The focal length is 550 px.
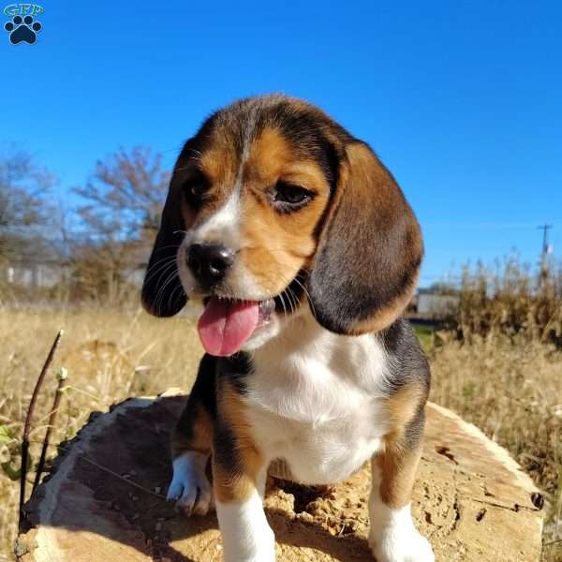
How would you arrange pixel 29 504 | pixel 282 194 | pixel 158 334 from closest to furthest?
1. pixel 282 194
2. pixel 29 504
3. pixel 158 334

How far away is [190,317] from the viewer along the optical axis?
11.2m

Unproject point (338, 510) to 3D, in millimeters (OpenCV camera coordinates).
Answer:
(301, 1200, 2854)

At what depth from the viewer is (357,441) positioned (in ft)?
7.43

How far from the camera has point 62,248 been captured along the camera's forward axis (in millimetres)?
18109

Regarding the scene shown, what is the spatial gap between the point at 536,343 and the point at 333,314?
6152 millimetres

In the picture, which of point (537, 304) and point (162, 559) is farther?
point (537, 304)

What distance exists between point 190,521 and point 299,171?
1745mm

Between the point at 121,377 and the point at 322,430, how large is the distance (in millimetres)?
3824

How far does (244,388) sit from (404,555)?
0.99 meters

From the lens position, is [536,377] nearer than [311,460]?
No

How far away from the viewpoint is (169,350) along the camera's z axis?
7844mm

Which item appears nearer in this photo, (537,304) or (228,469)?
(228,469)

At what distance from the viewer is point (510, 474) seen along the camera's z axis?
3.22 meters

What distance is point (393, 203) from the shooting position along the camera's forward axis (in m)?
2.21

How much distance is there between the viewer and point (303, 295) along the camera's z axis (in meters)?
2.12

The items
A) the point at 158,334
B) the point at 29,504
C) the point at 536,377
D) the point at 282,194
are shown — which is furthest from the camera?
the point at 158,334

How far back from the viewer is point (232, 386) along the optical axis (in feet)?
7.39

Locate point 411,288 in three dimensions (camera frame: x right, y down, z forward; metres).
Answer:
(0.51, 0.03, 2.14)

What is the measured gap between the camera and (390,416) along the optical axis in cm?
225

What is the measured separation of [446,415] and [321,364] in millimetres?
2181

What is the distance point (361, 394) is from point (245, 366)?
1.61 ft

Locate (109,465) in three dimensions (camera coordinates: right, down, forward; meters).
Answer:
(-0.93, 1.00, 2.95)
